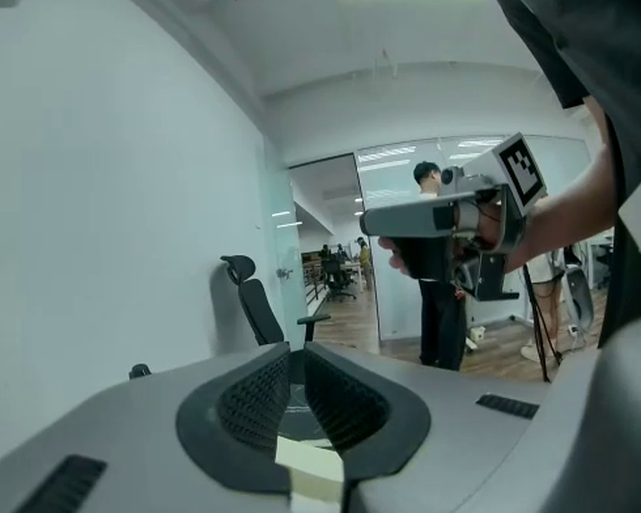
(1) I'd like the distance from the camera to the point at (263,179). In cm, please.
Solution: 192 centimetres
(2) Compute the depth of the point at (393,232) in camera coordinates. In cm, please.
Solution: 16 centimetres
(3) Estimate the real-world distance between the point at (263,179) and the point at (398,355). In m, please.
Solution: 2.43 metres
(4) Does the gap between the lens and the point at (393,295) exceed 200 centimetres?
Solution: Yes
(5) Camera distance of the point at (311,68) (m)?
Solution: 2.06 metres
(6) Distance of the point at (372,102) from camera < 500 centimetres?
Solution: Yes
